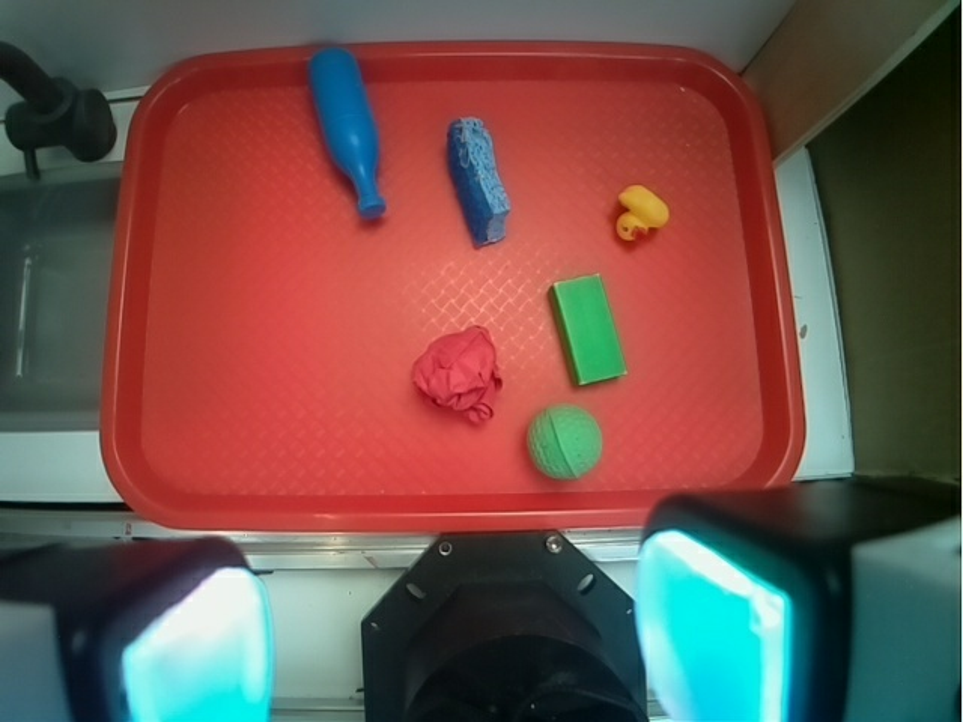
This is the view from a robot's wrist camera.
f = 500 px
1. Give the depth of the red tray relative to the camera.
Roughly 29.0cm
2. Width across the blue bottle, please.
Roughly 3.1cm
3. What's the actual width across the red tray?
Roughly 40.9cm
